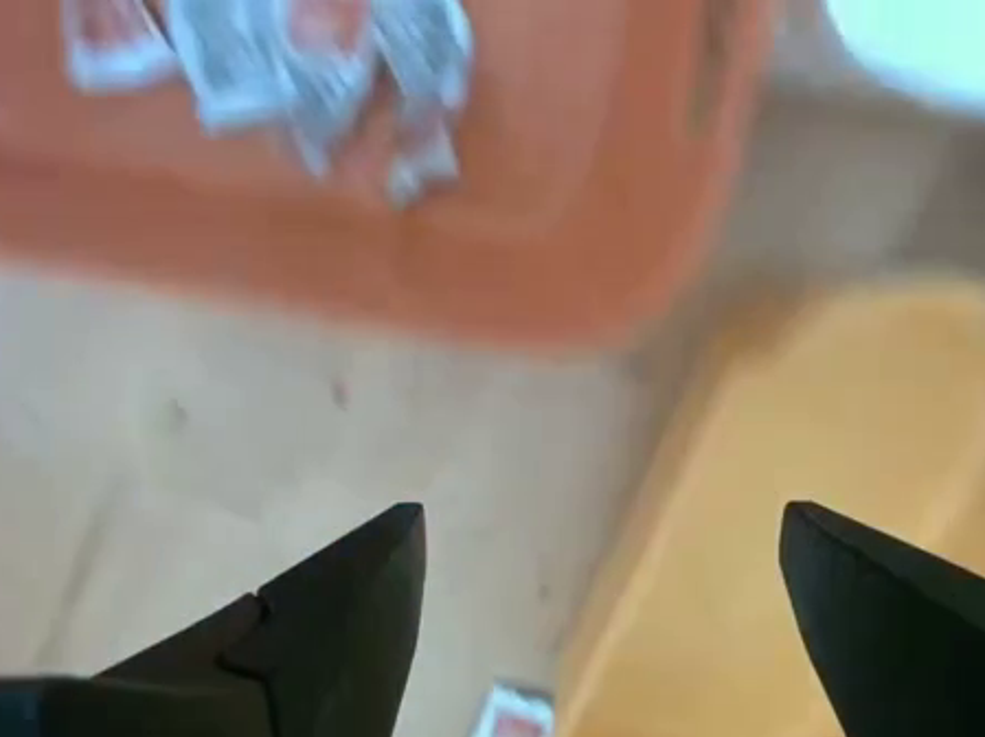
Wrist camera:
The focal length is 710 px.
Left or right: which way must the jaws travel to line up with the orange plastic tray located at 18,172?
left
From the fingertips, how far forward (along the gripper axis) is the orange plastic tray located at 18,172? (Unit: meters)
0.084
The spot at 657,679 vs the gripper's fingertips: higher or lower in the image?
lower
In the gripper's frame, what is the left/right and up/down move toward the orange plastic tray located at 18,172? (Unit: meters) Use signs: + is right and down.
-0.137, -0.050
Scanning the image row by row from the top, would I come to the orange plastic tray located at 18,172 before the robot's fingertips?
yes
